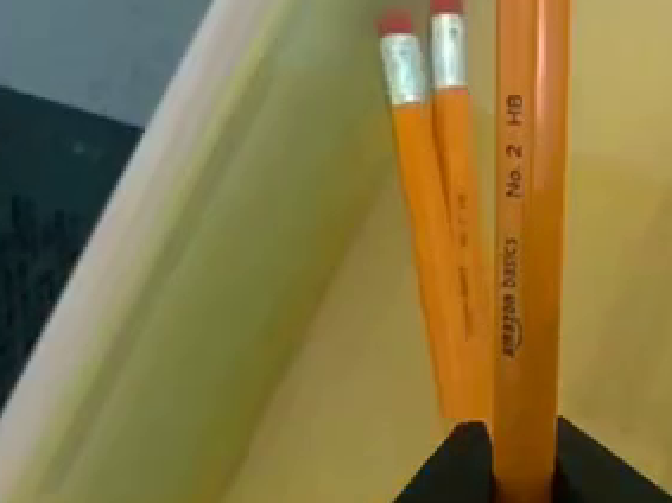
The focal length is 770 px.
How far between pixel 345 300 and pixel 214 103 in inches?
2.33

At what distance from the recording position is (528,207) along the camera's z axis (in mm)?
77

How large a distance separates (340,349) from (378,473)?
2.7 cm

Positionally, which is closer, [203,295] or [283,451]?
[203,295]

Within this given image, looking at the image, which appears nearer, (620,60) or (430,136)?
(430,136)

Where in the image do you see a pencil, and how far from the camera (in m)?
(523, 169), 0.077 m

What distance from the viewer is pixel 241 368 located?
0.152 m

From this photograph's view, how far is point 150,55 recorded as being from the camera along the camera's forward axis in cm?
121.5

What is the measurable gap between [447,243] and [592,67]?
0.064 metres

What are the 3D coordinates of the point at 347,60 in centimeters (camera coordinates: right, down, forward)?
(0.3, -3.5, 14.7)

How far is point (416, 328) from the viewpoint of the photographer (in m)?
0.162

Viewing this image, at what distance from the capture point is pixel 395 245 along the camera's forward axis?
6.61 inches

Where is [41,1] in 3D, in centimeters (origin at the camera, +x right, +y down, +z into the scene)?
(-44.1, -37.7, 127.1)

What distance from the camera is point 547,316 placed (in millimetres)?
79

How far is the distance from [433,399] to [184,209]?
0.223 feet

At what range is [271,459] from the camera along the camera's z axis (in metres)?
0.159

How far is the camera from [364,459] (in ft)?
0.514

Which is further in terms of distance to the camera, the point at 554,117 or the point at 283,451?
the point at 283,451
